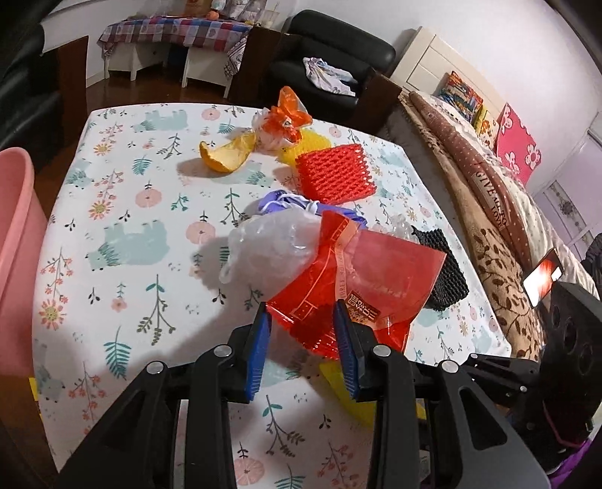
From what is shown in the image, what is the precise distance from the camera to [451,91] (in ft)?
3.816

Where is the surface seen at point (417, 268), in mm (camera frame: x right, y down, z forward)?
(70, 13, 128)

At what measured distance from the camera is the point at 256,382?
0.074 m

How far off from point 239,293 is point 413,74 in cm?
194.1

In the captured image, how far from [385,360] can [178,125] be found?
0.914ft

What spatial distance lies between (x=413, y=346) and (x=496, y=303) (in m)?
0.277

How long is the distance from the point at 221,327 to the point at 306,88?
127.2 centimetres

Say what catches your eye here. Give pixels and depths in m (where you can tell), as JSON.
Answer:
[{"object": "pink bin", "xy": [14, 233]}, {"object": "red plastic wrapper", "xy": [358, 285], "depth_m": 0.133}]

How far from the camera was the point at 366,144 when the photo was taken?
347 millimetres

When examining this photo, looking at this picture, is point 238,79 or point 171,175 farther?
point 238,79

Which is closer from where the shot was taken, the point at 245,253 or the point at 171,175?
the point at 245,253

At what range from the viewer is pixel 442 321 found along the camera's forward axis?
0.676 ft

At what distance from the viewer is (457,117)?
0.978m

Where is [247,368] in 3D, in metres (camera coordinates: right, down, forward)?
(-0.019, 0.042, 0.072)

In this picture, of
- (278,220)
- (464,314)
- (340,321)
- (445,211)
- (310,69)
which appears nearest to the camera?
(340,321)

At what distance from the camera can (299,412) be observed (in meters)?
0.117

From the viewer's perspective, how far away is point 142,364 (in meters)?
0.097

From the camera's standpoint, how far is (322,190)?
214 millimetres
